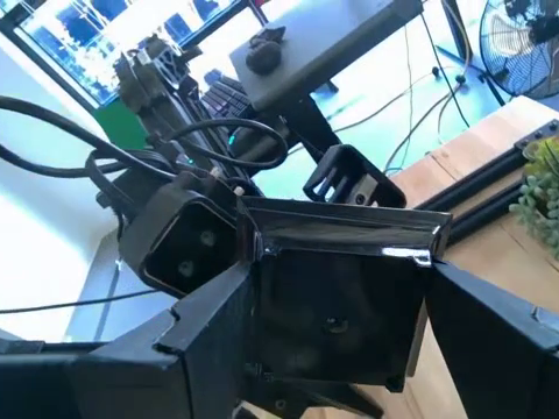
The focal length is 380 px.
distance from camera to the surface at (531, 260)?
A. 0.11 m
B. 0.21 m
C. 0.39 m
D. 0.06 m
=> C.
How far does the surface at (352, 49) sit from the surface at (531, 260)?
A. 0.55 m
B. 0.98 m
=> A.
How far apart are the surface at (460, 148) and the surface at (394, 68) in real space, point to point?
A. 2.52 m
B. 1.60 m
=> A.
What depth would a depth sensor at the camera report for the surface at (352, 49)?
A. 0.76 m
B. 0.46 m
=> A.
